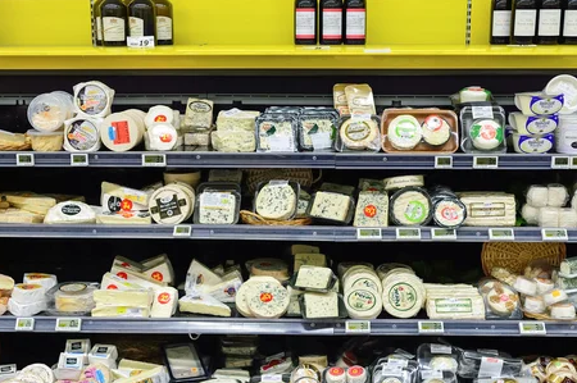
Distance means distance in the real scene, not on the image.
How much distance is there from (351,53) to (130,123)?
1023 mm

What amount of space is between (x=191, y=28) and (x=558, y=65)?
5.77 ft

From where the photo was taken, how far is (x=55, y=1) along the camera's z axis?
368cm

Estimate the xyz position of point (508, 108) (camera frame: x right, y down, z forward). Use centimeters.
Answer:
(113, -43, 374)

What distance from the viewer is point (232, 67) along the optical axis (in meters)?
3.32

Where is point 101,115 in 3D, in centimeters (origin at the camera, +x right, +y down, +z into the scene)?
(-85, -34, 333)

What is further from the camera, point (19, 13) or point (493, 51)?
point (19, 13)

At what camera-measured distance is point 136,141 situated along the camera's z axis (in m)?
3.27

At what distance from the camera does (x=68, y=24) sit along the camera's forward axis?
12.1ft

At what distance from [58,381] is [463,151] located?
209 centimetres

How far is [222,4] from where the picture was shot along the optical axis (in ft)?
11.9

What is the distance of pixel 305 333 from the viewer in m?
3.22

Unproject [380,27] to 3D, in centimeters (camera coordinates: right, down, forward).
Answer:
(45, -81, 360)

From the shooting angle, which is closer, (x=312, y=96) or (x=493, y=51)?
(x=493, y=51)

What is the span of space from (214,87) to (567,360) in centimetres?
218

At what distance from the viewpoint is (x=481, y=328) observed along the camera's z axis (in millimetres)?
3236

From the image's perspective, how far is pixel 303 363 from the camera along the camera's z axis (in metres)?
3.54

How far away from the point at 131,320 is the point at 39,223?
625 millimetres

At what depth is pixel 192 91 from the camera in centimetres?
376

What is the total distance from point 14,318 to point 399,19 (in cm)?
230
